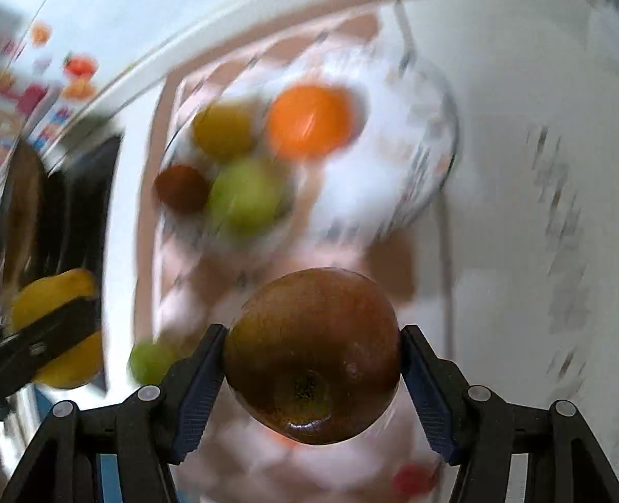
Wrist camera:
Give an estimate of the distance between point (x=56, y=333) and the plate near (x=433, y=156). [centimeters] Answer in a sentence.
A straight line from point (x=56, y=333) to the plate near (x=433, y=156) would be 23.5 cm long.

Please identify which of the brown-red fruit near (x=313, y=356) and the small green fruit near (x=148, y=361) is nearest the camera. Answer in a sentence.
Depth-wise, of the brown-red fruit near (x=313, y=356) and the small green fruit near (x=148, y=361), the nearer is the brown-red fruit.

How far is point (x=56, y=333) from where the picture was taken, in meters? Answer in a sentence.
Seen from the camera, point (x=56, y=333) lies at a depth of 0.100 m.

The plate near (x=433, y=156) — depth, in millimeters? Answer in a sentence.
The camera sees the plate near (x=433, y=156) at a depth of 195 mm.

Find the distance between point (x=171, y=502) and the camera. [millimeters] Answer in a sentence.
Point (x=171, y=502) lies at roughly 40 mm from the camera.

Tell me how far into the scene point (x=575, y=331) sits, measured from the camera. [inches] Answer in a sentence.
Relative to the camera, point (x=575, y=331) sits at a depth of 6.1 in.

